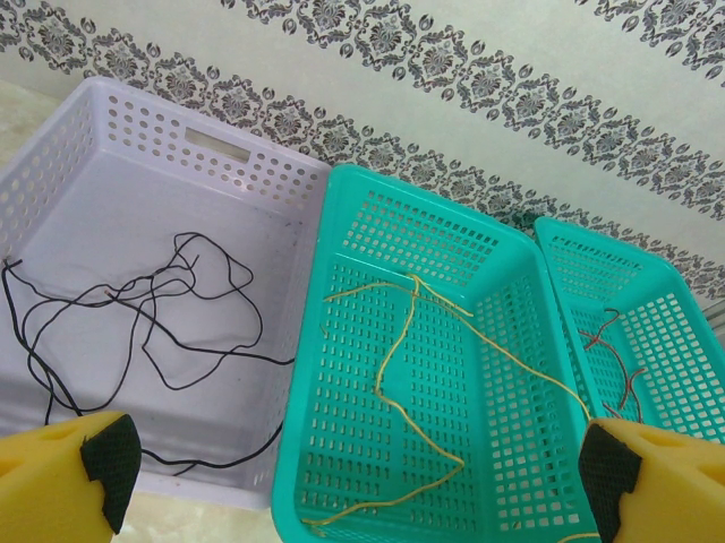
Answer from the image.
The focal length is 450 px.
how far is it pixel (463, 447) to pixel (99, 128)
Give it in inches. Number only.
19.2
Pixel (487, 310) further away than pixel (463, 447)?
yes
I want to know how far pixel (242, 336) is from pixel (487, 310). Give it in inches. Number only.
11.3
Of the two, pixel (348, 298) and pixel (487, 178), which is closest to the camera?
pixel (348, 298)
